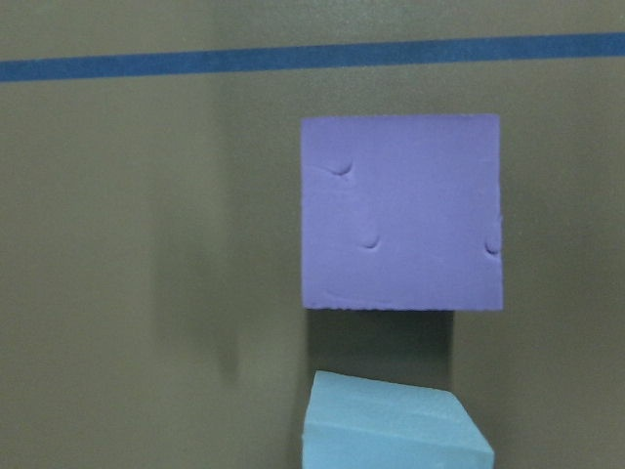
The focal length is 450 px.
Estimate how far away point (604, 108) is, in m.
0.19
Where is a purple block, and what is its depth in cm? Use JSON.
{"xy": [402, 217], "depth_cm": 13.8}
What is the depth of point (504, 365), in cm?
19.2
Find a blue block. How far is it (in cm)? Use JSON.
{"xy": [365, 424], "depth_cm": 14.3}
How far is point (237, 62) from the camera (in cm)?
20.4
